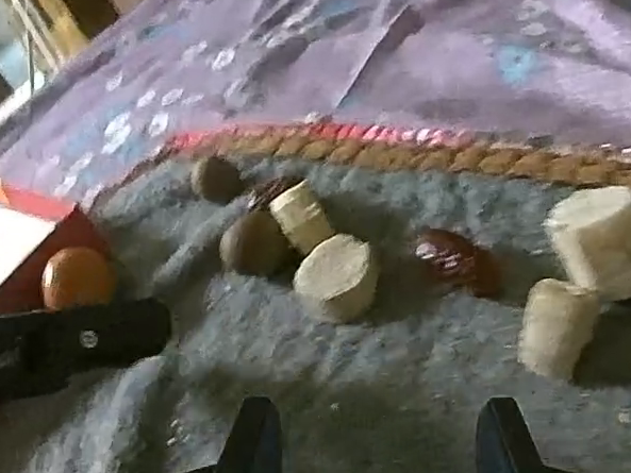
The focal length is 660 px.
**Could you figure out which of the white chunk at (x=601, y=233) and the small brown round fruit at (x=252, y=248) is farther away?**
The small brown round fruit.

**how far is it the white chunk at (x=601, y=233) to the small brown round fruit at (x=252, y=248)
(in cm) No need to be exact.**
~13 centimetres.

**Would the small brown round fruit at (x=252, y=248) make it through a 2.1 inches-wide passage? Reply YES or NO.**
YES.

